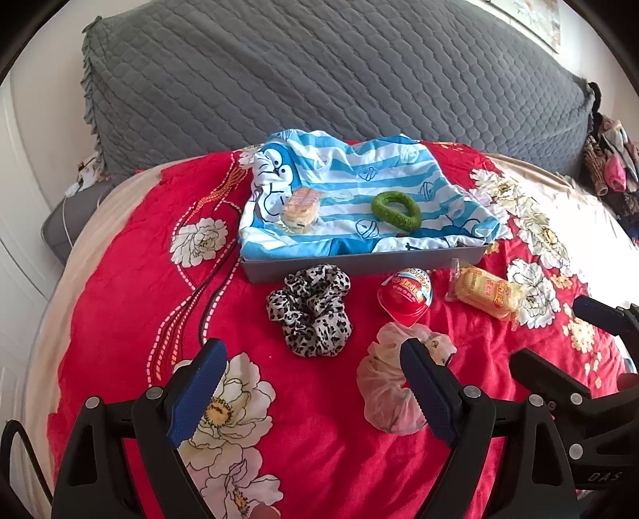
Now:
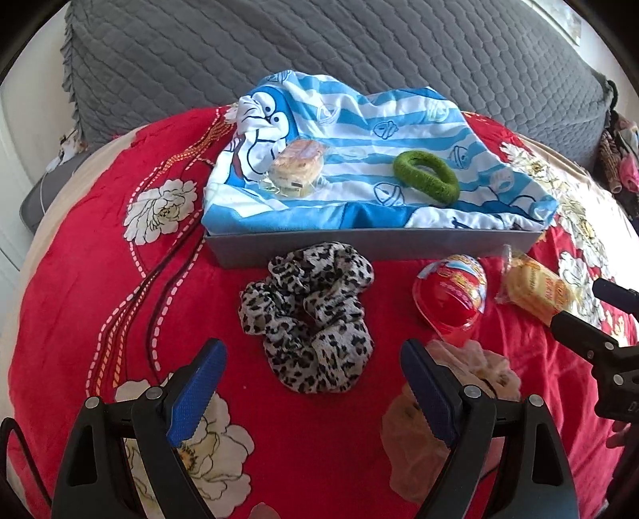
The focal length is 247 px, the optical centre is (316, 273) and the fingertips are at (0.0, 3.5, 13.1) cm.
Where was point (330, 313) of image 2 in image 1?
[323, 307]
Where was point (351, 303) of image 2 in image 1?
[336, 301]
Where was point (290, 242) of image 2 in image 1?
[298, 265]
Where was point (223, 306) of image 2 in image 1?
[254, 306]
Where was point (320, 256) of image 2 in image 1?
[316, 273]
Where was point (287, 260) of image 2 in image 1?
[296, 276]
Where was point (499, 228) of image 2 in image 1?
[444, 247]
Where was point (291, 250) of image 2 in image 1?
[298, 269]
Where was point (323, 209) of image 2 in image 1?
[318, 243]
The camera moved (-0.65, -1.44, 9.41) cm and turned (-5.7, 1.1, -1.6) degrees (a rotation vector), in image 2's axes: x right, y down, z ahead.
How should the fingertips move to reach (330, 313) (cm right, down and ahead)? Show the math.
In image 1: (323, 307)
Lens distortion: small
With the camera's turn undone = (323, 307) rotated by (5.7, -1.1, 1.6) degrees = (318, 282)
Shift in y = 282 − 313 = -31 px
Pixels from centre = 282 − 273 = 9 px
Depth = (focal length × move down − pixels from centre × move ahead) ÷ shift = (247 × (-1.44) − 9 × 9.41) ÷ (-31) = (-355.68 − 84.69) ÷ (-31) = -440.37 ÷ (-31) = 14.2 cm
Right of the camera = (x − centre x) × depth ÷ focal length = (330 − 316) × 14.2 ÷ 247 = 0.8 cm
Down from the camera = (y − centre y) × depth ÷ focal length = (313 − 273) × 14.2 ÷ 247 = 2.3 cm
From the fingertips = (right, down, depth) − fingertips = (0.8, 2.3, 14.2) − (0.0, 3.5, 13.1) = (0.8, -1.2, 1.1) cm
Between the fingers? maybe
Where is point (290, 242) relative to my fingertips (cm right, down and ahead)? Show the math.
In image 1: (298, 265)
Lens distortion: small
With the camera's turn undone = (298, 265) rotated by (5.7, -1.1, 1.6) degrees = (294, 240)
Shift in x = 294 − 290 = 4 px, too small to triangulate
Estimated depth ≈ 16.4 cm
Right of the camera = (x − centre x) × depth ÷ focal length = (290 − 316) × 16.4 ÷ 247 = -1.7 cm
Down from the camera = (y − centre y) × depth ÷ focal length = (242 − 273) × 16.4 ÷ 247 = -2.1 cm
From the fingertips = (right, down, depth) − fingertips = (-1.7, -2.1, 16.4) − (0.0, 3.5, 13.1) = (-1.7, -5.6, 3.3) cm
Between the fingers? no
